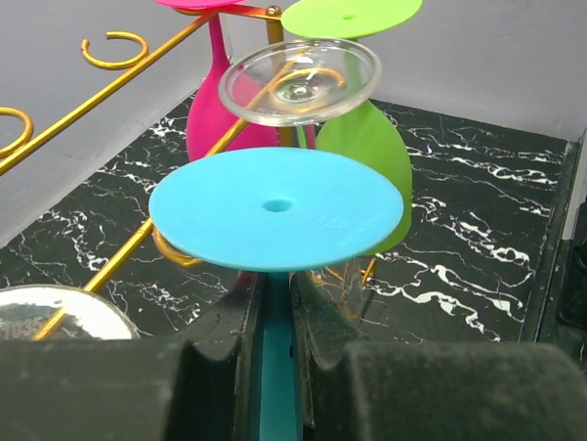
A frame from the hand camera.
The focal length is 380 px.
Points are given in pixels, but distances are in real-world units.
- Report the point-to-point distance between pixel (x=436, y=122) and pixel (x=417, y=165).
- Best guess: 124 mm.
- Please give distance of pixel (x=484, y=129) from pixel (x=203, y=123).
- Around 544 mm.
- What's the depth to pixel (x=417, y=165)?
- I'd estimate 614 mm.
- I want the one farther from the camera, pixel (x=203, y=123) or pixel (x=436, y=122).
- Pixel (x=436, y=122) is the farther one.
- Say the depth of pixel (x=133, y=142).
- Maybe 732 mm.
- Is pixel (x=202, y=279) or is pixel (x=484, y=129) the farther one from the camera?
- That would be pixel (x=484, y=129).
